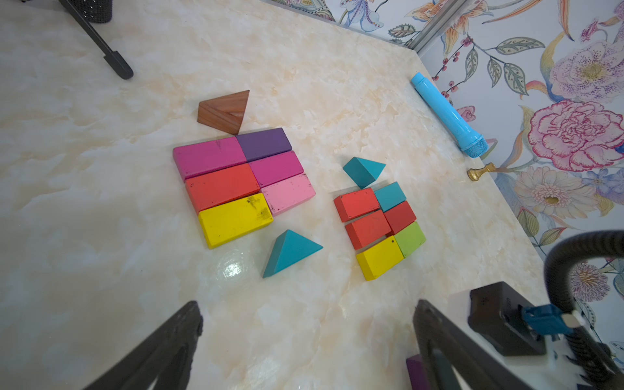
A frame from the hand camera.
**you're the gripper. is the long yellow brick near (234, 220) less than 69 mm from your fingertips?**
no

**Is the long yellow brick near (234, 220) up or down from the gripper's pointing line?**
For pointing at the long yellow brick near (234, 220), the required vertical shift in the tool frame is down.

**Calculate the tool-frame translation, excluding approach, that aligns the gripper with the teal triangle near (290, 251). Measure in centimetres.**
Aligning the claw with the teal triangle near (290, 251) in gripper coordinates takes 1.7 cm to the left and 4.5 cm down.

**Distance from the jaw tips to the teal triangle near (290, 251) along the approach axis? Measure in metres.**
Approximately 0.088 m.

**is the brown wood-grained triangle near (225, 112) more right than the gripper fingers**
no

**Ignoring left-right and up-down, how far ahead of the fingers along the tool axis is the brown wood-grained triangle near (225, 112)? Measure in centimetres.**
The brown wood-grained triangle near (225, 112) is 16.7 cm ahead.

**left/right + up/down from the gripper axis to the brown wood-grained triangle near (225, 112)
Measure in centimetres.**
The sideways and vertical offset from the gripper's axis to the brown wood-grained triangle near (225, 112) is 8.4 cm to the left and 5.3 cm up.

